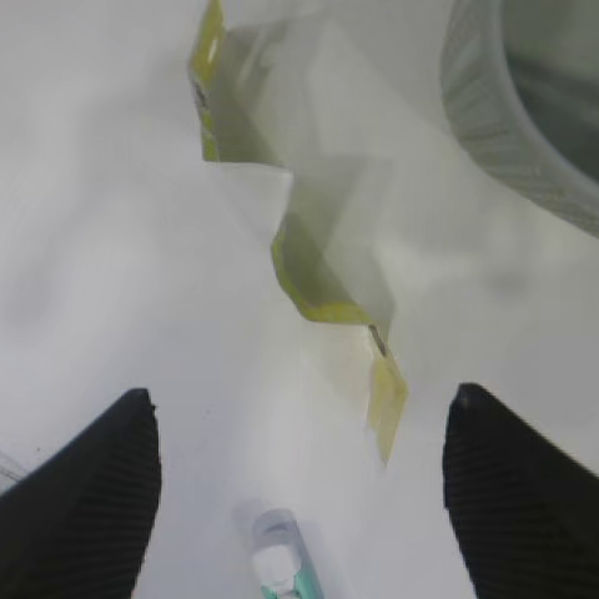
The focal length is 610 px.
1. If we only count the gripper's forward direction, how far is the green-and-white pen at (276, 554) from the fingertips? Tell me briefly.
Looks like 45 millimeters.
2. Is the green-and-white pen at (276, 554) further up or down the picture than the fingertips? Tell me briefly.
In the picture, the green-and-white pen at (276, 554) appears further down.
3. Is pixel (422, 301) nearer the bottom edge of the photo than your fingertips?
No.
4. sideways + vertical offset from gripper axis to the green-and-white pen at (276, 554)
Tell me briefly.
About 6 millimeters to the left and 92 millimeters down.
